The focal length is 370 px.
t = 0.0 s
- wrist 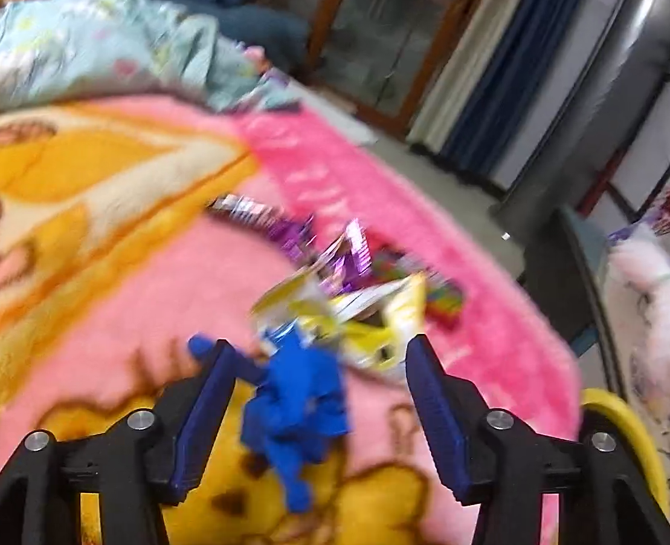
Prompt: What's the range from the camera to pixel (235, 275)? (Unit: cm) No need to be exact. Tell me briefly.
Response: Depth: 23 cm.

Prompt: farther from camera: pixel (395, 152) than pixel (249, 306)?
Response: yep

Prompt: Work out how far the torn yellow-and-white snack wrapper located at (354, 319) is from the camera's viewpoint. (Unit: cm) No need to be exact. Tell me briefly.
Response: Roughly 20 cm.

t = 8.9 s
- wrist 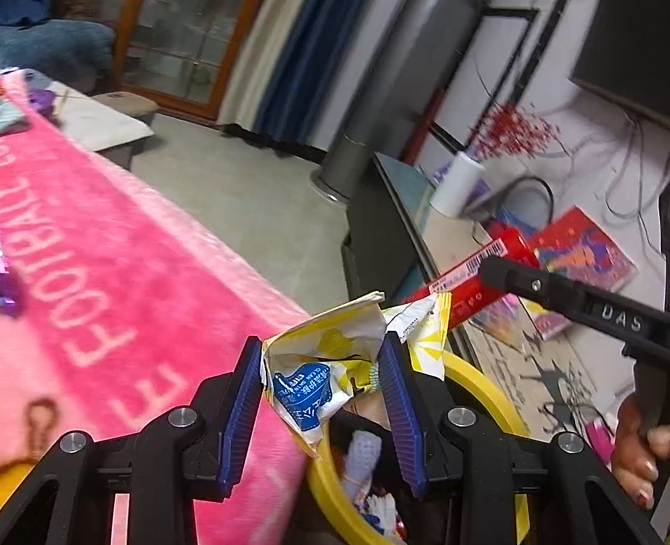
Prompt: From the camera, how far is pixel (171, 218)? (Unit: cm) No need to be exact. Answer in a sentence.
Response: It's about 33 cm away.

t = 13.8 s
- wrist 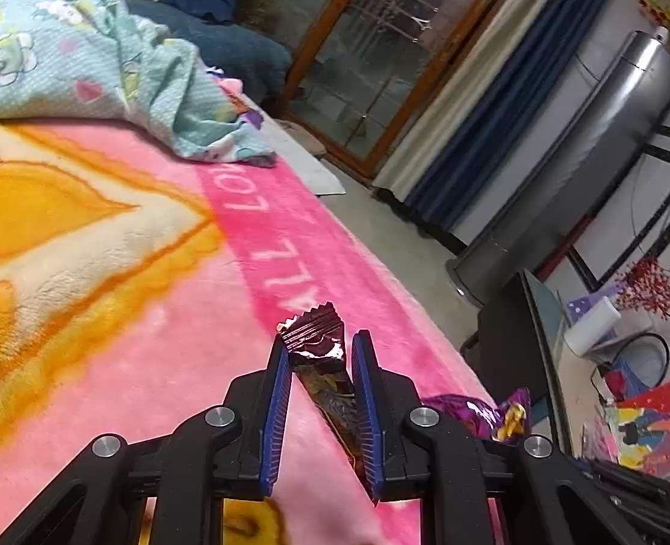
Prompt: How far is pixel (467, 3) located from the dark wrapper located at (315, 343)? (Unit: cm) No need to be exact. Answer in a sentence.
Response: They're about 251 cm apart.

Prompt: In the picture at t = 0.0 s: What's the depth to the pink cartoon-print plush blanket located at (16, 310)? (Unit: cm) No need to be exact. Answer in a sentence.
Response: The depth is 14 cm.

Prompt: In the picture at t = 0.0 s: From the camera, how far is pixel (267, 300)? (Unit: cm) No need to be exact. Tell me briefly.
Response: 18 cm from the camera.

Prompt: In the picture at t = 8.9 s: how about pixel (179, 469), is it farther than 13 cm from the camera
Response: nope

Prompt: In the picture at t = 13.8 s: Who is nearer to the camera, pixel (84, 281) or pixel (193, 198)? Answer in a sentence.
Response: Pixel (84, 281) is closer to the camera.

